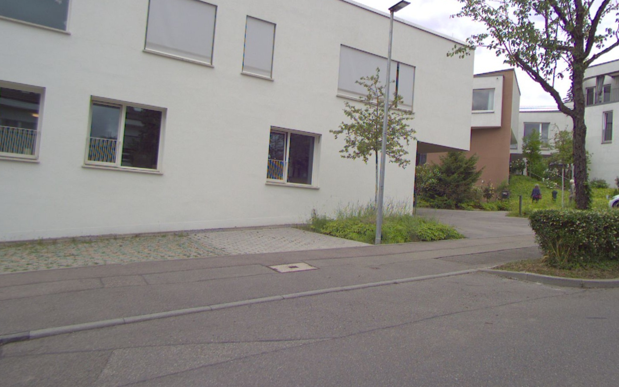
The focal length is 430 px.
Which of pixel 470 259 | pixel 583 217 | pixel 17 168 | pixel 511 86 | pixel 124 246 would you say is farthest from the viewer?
pixel 511 86

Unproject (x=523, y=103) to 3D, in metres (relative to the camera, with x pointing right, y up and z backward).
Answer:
(21.36, 8.71, -43.27)

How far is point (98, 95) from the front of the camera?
1195 centimetres

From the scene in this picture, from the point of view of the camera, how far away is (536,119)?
140 ft

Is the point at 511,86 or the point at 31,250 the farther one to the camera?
the point at 511,86

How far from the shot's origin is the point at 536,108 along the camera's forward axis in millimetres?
42488

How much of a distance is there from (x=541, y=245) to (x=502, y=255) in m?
1.36

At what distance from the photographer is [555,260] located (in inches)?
291

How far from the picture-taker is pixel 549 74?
25.6ft

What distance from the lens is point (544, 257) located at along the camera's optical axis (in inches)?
300

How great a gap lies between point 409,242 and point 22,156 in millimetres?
9885

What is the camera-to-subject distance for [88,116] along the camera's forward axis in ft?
38.8

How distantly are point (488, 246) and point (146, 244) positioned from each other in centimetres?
791

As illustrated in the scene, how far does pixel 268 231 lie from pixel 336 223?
1.96 m

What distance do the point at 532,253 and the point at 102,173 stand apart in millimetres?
10889

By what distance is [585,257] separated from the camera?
299 inches

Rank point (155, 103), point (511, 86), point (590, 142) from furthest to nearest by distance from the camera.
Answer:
point (590, 142), point (511, 86), point (155, 103)

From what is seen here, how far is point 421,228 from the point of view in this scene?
11.7 m

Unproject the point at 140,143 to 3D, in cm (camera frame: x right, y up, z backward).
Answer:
(-1394, 393, -3524)

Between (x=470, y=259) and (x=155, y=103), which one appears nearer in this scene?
(x=470, y=259)

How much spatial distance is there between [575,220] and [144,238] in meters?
9.25

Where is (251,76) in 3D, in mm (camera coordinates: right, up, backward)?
(-1908, 3696, -14012)

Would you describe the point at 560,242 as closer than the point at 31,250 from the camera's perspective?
Yes
